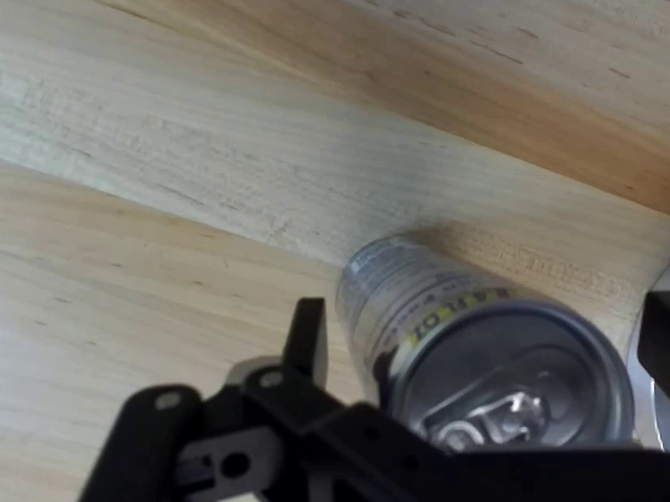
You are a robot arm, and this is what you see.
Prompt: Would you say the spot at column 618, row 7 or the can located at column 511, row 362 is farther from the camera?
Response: the spot at column 618, row 7

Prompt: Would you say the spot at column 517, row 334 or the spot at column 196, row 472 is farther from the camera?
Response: the spot at column 517, row 334

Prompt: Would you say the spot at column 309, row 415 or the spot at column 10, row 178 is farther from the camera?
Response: the spot at column 10, row 178

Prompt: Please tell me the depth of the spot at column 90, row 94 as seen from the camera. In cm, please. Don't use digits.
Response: twenty-four centimetres

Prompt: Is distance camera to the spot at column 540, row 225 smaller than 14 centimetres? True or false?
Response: false

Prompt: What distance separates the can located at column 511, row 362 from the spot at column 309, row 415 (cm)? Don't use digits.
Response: six centimetres

